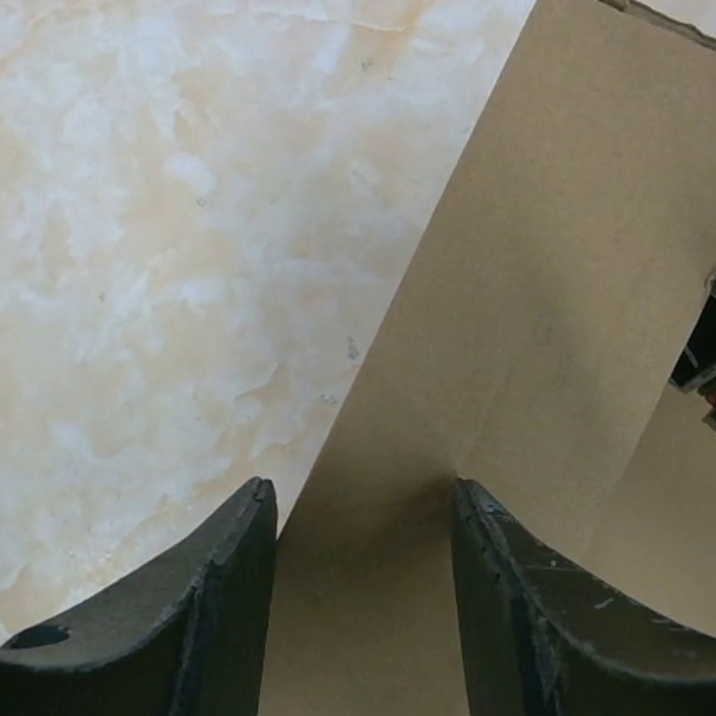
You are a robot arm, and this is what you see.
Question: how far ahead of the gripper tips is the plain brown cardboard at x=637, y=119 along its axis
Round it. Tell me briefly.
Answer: Roughly 6 centimeters.

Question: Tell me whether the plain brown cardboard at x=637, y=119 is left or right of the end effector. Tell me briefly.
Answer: right

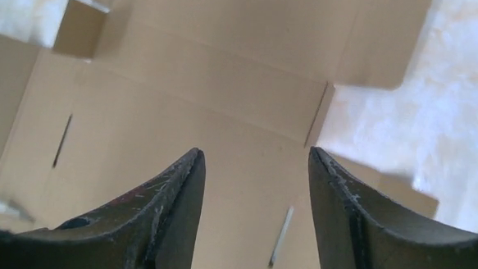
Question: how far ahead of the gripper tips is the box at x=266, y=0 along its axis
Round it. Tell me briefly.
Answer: Roughly 22 centimeters.

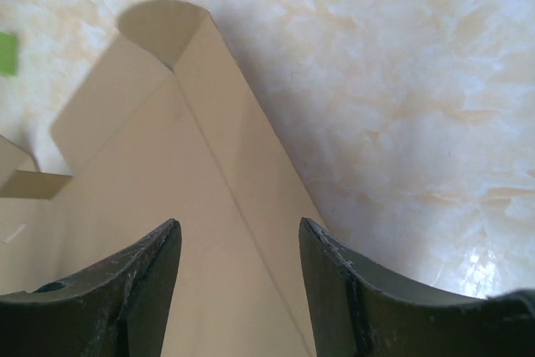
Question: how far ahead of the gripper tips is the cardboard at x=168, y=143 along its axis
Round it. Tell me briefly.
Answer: Roughly 14 centimeters.

